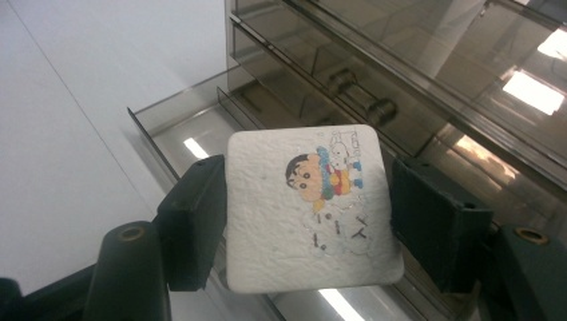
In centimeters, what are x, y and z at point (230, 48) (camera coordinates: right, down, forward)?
(-3.8, -8.2, 21.3)

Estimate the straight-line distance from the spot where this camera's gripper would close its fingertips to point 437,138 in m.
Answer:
0.060

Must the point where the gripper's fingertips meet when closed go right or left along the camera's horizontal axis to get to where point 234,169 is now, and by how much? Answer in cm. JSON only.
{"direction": "left", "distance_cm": 2.4}

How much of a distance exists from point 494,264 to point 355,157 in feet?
0.146

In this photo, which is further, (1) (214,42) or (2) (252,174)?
(1) (214,42)

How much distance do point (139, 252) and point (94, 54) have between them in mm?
272

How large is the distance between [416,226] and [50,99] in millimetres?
273

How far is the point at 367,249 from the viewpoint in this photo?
8.2 cm

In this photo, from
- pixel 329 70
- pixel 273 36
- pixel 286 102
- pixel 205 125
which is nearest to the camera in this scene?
pixel 329 70

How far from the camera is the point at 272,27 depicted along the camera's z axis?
169mm

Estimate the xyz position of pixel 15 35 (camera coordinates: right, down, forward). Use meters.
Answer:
(-0.245, -0.114, 0.266)

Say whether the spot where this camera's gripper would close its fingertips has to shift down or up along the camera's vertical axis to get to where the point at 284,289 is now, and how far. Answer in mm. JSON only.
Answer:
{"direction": "down", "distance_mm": 29}

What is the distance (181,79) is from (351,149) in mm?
208

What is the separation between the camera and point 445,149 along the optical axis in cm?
12.3

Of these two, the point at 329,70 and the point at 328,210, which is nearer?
the point at 328,210

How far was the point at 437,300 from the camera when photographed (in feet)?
0.556

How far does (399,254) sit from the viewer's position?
82 millimetres

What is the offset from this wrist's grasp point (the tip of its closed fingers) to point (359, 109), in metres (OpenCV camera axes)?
(0.029, -0.032, 0.034)

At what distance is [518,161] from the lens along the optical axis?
0.335ft

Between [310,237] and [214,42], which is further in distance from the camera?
[214,42]

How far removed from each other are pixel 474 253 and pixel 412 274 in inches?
4.99

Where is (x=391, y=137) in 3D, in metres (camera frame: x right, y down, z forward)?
(0.052, -0.011, 0.140)

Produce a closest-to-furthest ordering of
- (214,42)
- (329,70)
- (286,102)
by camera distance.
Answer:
(329,70) → (286,102) → (214,42)

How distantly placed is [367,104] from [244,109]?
0.127 m

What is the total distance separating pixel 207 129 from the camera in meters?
0.227

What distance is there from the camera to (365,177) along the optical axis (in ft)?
0.296

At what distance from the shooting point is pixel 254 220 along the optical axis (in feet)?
0.284
